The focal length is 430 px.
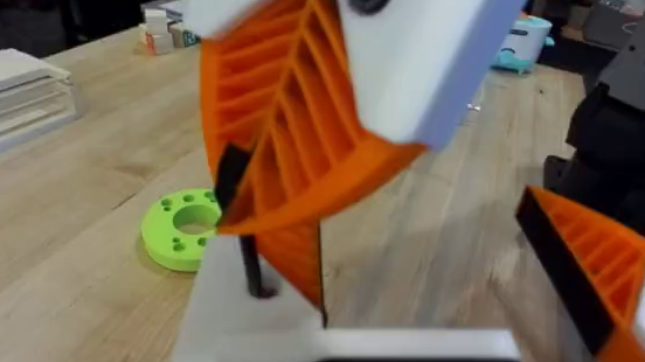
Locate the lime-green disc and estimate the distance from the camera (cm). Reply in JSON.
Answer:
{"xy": [185, 228], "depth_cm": 38.0}

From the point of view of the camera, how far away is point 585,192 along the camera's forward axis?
1.415ft

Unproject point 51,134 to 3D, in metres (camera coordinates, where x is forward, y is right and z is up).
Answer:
(0.470, -0.299, 0.051)

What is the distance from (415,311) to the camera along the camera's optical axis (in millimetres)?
343

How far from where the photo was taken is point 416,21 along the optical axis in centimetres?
10.1

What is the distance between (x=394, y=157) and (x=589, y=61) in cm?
151.3

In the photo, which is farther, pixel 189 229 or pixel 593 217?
pixel 189 229

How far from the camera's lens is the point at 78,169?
1.407ft

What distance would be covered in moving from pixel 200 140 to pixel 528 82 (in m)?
0.603

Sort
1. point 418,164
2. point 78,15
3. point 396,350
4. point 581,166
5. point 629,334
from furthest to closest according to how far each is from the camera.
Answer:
point 78,15, point 418,164, point 581,166, point 629,334, point 396,350

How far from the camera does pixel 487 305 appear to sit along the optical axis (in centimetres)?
35.7

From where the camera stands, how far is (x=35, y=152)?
0.443 meters

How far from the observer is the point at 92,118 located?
0.506 metres

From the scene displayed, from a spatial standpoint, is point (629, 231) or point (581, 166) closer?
point (629, 231)

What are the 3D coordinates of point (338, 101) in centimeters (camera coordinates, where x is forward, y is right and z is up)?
(12.1, 0.4, 2.3)

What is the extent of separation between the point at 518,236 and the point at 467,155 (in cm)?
14.5

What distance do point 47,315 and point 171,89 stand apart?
362mm

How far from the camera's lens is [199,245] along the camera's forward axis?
0.351 meters
